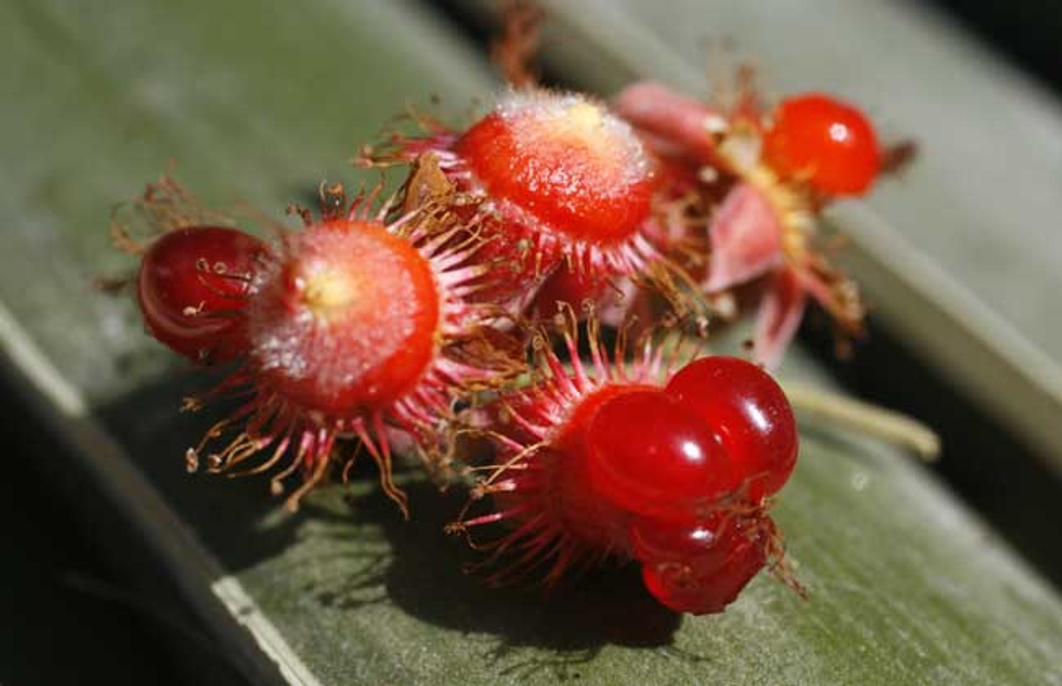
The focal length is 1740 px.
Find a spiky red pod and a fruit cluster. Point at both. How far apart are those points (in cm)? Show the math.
Spiky red pod: pixel (639, 472), depth ≈ 4.9 cm
Fruit cluster: pixel (490, 293), depth ≈ 5.4 cm
Gap across the image ≈ 0.7 cm
Depth gap = 5.4 − 4.9 = 0.5 cm
Straight-line distance = √(gap across the image² + depth gap²) = √(0.7² + 0.5²) = 0.9 cm
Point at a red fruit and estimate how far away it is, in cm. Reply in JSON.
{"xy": [360, 345], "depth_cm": 5.0}
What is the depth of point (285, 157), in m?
0.071
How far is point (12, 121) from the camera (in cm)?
7.0
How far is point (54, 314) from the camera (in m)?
0.064
